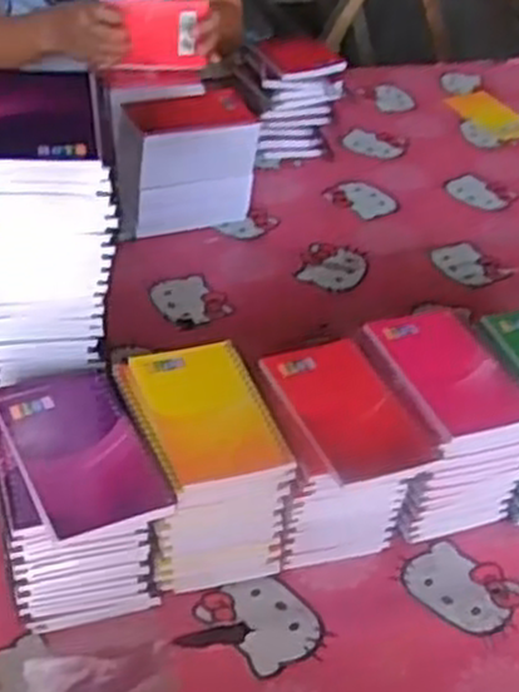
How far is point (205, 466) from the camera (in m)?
0.637
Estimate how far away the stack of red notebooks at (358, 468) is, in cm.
70.3
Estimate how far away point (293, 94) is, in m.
1.128
